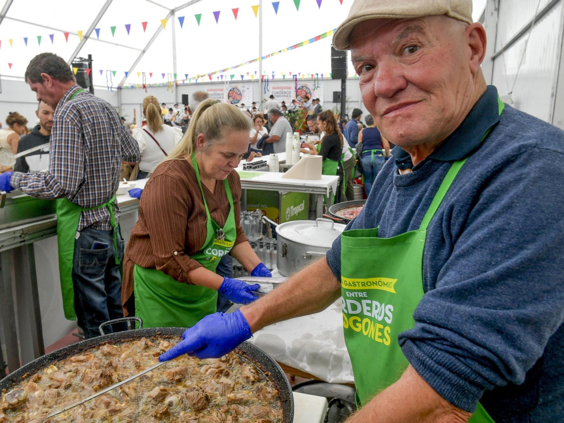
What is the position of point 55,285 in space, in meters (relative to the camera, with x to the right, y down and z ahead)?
(-1.83, 0.60, 3.15)

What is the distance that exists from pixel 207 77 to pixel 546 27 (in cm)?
1709

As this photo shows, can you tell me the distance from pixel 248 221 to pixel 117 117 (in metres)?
1.49

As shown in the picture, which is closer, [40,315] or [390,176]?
[390,176]

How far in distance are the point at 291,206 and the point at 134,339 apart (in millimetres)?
3404

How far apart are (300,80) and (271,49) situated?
188 cm

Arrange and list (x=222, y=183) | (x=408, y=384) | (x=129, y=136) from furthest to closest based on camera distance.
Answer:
(x=129, y=136)
(x=222, y=183)
(x=408, y=384)

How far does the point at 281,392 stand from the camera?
137 centimetres

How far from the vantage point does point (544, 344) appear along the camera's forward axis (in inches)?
25.8

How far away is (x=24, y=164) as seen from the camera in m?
4.29

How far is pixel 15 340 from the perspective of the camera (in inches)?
110

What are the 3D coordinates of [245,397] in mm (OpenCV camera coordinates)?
(-129, 657, 1387)

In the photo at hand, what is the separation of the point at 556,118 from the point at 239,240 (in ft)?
7.79

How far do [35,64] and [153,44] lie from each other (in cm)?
1732

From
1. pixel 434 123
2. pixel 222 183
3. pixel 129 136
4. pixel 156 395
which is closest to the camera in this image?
pixel 434 123

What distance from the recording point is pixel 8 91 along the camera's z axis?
50.7 ft

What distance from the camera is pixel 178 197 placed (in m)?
1.99

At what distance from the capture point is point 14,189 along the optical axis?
8.76 ft

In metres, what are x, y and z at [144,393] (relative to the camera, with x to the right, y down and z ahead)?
(-0.50, 0.66, 1.42)

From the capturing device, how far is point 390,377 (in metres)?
0.99

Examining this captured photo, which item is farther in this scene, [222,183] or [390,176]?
[222,183]

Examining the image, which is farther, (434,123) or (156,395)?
(156,395)

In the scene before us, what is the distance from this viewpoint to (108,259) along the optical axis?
301 cm
